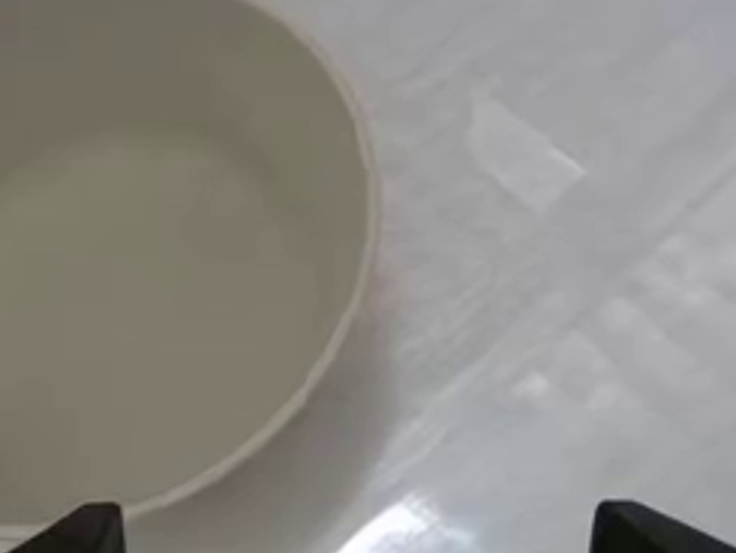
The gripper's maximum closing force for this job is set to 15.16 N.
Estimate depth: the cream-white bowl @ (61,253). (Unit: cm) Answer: 32.6 cm
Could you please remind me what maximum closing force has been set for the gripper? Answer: It is 15.16 N.
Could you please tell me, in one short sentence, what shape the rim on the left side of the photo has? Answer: The rim is curved, like part of a circle.
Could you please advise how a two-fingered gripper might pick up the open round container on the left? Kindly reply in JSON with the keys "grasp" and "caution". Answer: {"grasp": "Place one finger inside and one outside the rim, then close gently on the wall", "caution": "Avoid squeezing hard, and keep it level while lifting"}
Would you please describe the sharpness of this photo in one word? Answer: Blurry
